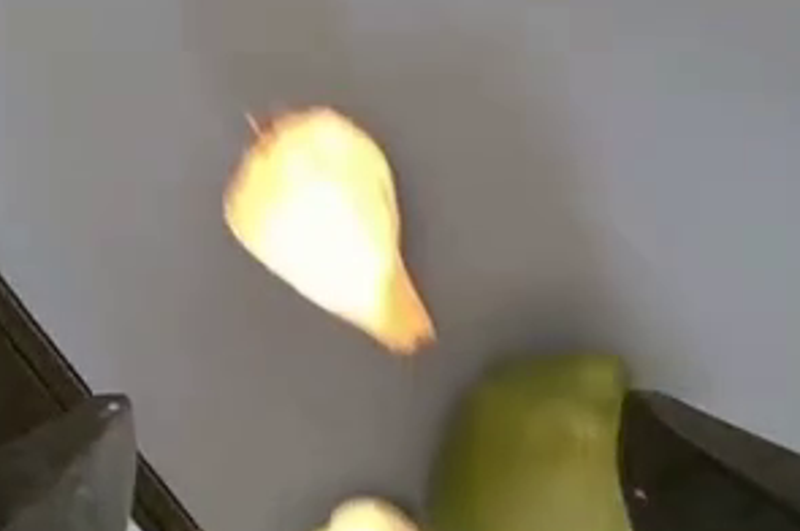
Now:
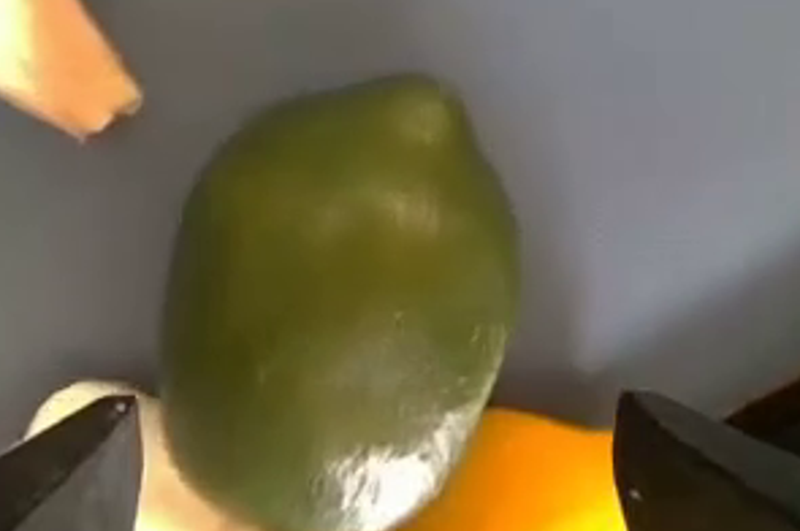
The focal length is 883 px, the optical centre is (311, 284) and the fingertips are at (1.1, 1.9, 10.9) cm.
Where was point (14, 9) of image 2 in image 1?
[378, 286]
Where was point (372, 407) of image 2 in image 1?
out of view
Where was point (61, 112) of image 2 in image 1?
[389, 342]
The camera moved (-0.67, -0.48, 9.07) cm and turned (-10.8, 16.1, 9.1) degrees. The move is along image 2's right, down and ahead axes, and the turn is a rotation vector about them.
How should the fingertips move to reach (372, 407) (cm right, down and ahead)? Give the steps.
In image 1: out of view, so can't triangulate
Depth ≈ 11.4 cm
Right of the camera = (x - centre x) · depth / focal length = (372 - 311) · 11.4 / 883 = 0.8 cm
Down from the camera = (y - centre y) · depth / focal length = (407 - 284) · 11.4 / 883 = 1.6 cm
From the fingertips = (right, down, depth) - fingertips = (0.8, 1.6, 11.4) - (1.1, 1.9, 10.9) = (-0.3, -0.3, 0.5) cm
Between the fingers? maybe
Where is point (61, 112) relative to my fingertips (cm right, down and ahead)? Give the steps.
In image 1: (389, 342)
Lens distortion: small
Corrected for the turn = (389, 342) rotated by (10.8, -16.1, -9.1) degrees = (133, 181)
Disparity in x = 133 - 61 = 72 px
Pixels from centre = 133 - 311 = -178 px
Depth = (focal length · move right - pixels from centre · move ahead) / disparity = (883 · (-0.67) - (-178) · 9.07) / 72 = (-591.61 - (-1614.46)) / 72 = 1022.85 / 72 = 14.2 cm
Right of the camera = (x - centre x) · depth / focal length = (61 - 311) · 14.2 / 883 = -4.0 cm
Down from the camera = (y - centre y) · depth / focal length = (112 - 284) · 14.2 / 883 = -2.8 cm
From the fingertips = (right, down, depth) - fingertips = (-4.0, -2.8, 14.2) - (1.1, 1.9, 10.9) = (-5.1, -4.7, 3.3) cm
Between the fingers? no
